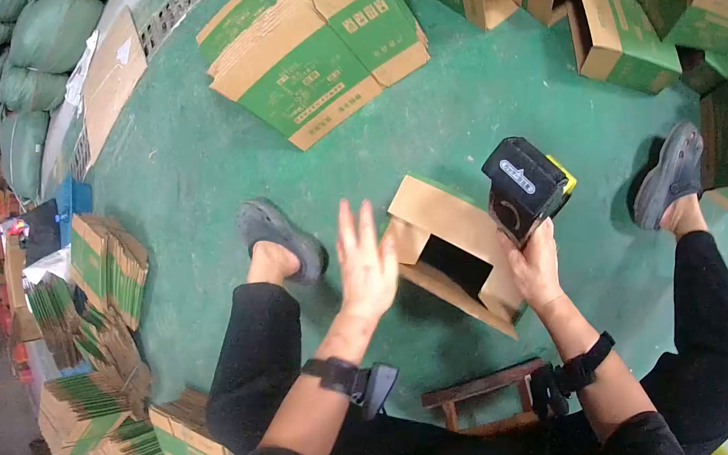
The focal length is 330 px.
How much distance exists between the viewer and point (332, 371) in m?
0.319

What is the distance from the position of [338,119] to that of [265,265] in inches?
13.77

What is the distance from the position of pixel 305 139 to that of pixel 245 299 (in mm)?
371

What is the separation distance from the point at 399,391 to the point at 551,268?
46.9cm

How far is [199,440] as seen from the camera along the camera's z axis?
0.650m

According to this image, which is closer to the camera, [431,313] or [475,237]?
[475,237]

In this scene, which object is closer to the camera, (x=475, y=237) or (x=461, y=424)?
(x=475, y=237)

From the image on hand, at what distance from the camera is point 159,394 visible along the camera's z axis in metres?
0.998

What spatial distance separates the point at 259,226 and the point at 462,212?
1.497 ft

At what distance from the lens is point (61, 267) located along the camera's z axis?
3.059ft

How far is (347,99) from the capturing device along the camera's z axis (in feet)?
2.156

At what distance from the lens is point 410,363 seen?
0.647 m

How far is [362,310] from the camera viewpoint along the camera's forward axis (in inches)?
14.10

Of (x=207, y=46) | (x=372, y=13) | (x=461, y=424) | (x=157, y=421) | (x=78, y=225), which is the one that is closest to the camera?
(x=372, y=13)

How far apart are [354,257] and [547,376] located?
0.280 meters

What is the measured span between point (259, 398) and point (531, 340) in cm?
50.8

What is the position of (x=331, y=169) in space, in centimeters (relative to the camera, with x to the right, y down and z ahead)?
(-7.0, -12.8, 70.8)

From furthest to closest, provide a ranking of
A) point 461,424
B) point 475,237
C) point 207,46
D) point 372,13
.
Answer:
point 207,46 > point 461,424 > point 372,13 > point 475,237

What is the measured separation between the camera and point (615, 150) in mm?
492

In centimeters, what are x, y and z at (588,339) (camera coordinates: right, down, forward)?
(25.3, 11.6, 28.3)

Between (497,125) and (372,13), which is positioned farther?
(497,125)

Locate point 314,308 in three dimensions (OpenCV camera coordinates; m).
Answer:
(-0.112, 0.183, 0.714)

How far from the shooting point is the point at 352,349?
1.108ft
